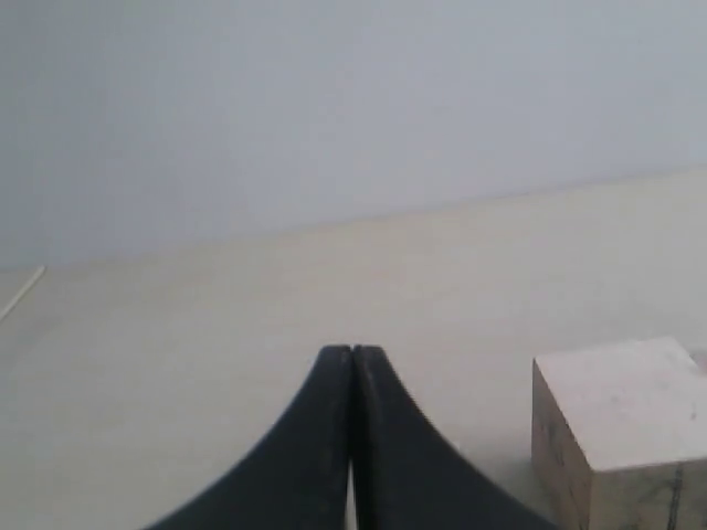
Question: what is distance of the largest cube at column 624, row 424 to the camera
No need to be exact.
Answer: 10 inches.

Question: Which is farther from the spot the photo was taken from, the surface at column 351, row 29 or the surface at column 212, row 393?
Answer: The surface at column 351, row 29.

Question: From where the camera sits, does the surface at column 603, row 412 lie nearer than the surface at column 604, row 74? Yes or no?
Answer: Yes.

